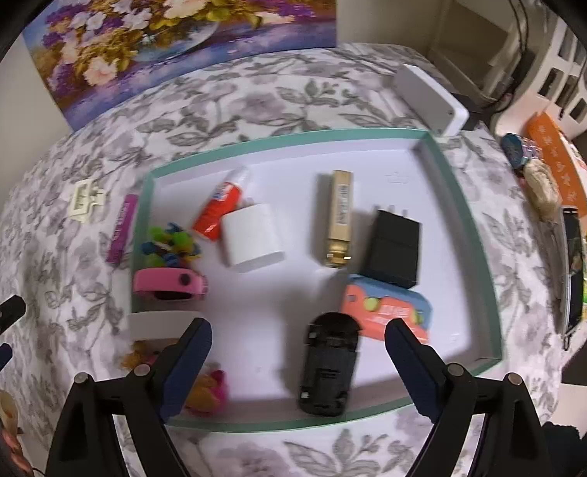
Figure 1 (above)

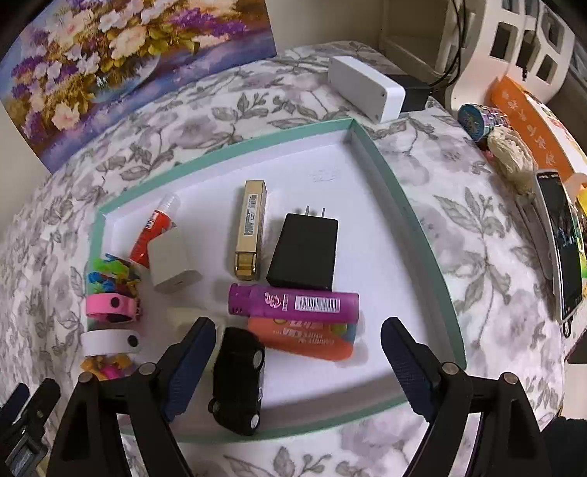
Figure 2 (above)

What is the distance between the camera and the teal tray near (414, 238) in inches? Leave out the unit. 6.3
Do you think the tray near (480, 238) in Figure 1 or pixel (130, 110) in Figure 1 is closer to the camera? tray near (480, 238) in Figure 1
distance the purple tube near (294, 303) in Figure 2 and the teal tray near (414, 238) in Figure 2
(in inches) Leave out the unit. 3.9
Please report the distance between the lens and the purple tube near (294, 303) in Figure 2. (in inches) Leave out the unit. 5.3
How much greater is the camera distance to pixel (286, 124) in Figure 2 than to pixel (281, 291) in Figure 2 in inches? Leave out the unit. 4.3
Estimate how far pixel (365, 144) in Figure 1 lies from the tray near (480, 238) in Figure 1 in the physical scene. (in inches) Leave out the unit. 5.5
